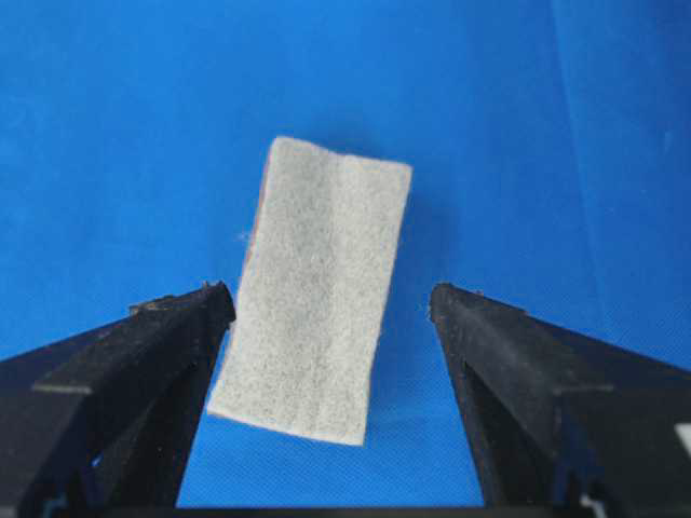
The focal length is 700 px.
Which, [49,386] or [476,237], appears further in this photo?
[476,237]

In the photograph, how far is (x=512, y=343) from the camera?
10.3cm

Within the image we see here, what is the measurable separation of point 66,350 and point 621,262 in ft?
0.829

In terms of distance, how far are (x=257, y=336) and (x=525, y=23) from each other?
0.186 meters

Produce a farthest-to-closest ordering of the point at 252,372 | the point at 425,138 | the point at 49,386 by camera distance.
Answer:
the point at 425,138, the point at 252,372, the point at 49,386

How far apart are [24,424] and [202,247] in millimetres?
210

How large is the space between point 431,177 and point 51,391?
0.232 meters

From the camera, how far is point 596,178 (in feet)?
0.991

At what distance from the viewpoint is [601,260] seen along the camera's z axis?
29.5 cm

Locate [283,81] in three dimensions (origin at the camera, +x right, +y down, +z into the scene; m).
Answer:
(-0.025, -0.080, 0.299)

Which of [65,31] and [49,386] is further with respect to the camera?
[65,31]

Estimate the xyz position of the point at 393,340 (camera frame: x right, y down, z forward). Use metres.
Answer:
(0.021, 0.029, 0.282)

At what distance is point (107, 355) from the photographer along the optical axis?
0.314 feet

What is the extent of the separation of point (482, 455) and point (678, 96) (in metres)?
0.249

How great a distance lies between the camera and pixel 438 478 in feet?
0.896

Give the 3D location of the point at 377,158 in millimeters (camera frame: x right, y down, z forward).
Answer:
(15, -47, 296)

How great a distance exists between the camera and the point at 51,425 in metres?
0.075

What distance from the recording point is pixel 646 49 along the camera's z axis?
0.316 m

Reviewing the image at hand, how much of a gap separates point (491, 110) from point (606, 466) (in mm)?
254

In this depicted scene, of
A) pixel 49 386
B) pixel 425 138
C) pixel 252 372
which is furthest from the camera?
pixel 425 138

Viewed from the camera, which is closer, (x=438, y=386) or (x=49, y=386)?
(x=49, y=386)

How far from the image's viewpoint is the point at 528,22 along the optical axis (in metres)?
0.314

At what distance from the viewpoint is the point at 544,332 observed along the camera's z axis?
10.4cm
